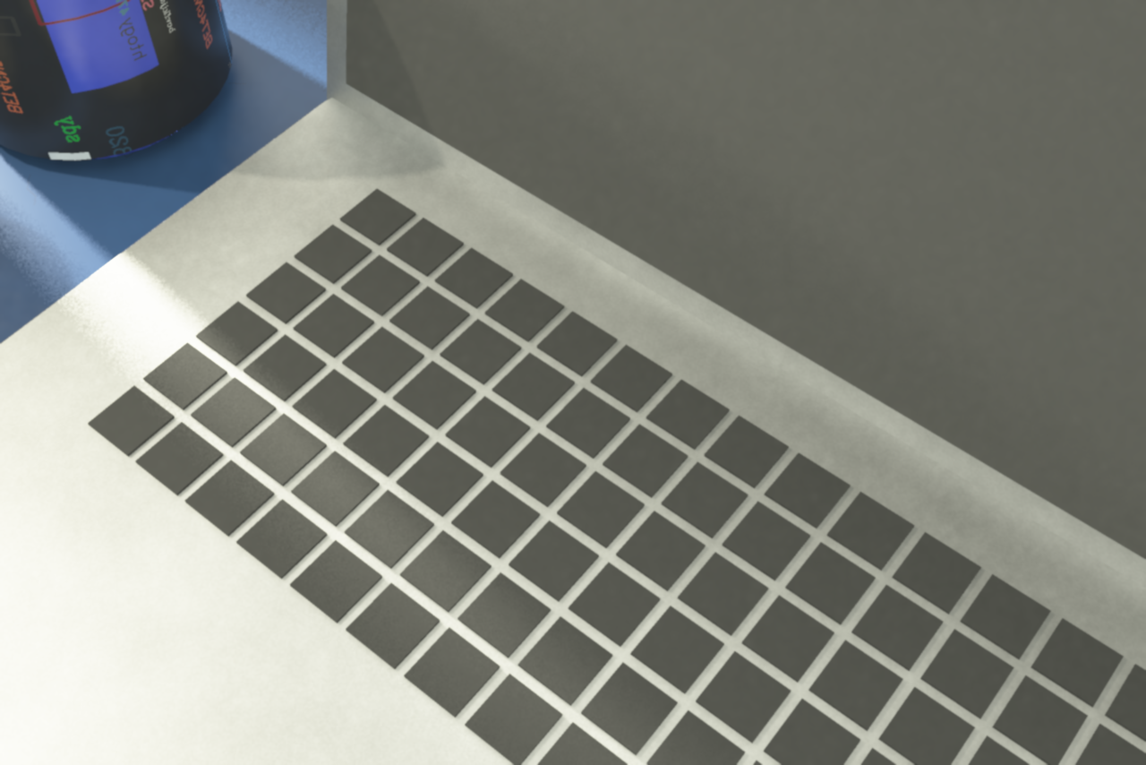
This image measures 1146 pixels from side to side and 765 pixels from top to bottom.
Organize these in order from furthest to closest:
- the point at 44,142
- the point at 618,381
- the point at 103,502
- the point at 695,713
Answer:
the point at 44,142 → the point at 618,381 → the point at 103,502 → the point at 695,713

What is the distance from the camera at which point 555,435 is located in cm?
35.9

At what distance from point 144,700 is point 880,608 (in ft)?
0.577

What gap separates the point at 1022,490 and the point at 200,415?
0.215 meters

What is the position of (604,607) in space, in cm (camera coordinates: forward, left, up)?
(32.8, -0.8, -5.5)

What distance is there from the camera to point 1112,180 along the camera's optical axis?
0.284 meters

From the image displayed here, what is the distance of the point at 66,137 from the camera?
41.8cm

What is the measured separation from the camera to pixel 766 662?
12.64 inches

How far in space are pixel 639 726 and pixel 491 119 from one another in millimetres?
180

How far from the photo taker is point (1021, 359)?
321mm

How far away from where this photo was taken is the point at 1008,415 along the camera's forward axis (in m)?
0.332

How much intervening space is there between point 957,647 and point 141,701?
0.193 m

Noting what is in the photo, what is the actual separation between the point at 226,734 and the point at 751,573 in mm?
130

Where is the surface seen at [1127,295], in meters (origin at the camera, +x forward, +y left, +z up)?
(0.295, -0.121, 0.019)

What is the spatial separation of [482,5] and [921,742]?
0.730 ft

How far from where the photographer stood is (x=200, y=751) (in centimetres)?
30.7

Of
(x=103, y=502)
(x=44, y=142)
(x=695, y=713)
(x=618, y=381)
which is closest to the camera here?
(x=695, y=713)

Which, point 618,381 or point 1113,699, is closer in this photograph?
point 1113,699

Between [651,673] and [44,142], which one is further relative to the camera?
[44,142]

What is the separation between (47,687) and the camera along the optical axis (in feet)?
1.035

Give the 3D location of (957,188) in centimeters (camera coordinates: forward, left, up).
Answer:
(30.8, -8.8, 4.4)

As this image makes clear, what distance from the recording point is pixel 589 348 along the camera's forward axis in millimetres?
375

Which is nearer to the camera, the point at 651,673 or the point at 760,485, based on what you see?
the point at 651,673
